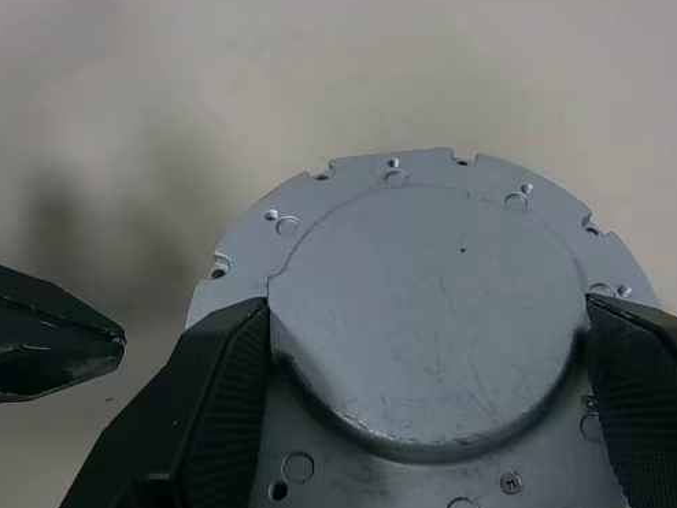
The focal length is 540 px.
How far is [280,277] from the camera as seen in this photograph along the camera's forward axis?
0.335 ft

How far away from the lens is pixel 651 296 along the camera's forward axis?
0.328ft

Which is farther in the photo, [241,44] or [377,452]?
[241,44]

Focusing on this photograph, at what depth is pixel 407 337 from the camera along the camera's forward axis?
0.303 ft

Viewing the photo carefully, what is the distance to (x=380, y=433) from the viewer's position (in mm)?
84

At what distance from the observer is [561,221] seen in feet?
0.361

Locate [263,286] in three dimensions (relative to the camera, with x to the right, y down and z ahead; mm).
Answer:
(-14, 6, 106)

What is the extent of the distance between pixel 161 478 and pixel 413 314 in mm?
51

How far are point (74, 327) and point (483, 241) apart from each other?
8.0 cm

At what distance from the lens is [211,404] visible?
0.066 m

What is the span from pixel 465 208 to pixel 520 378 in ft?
0.118

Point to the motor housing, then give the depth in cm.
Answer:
[424,378], 8.8 cm

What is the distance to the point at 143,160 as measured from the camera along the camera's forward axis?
17.3cm

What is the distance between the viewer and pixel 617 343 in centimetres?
8.3

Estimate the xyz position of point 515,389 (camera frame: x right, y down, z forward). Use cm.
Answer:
(2.9, 2.2, 8.6)

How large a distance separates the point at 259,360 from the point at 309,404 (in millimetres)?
11
